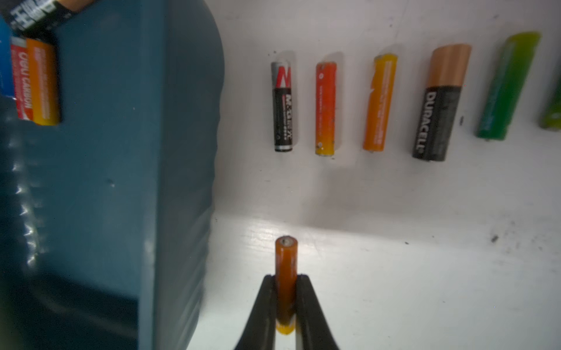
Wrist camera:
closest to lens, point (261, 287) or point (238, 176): point (261, 287)
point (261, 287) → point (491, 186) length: 130 mm
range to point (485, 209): 109 mm
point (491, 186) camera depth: 106 mm
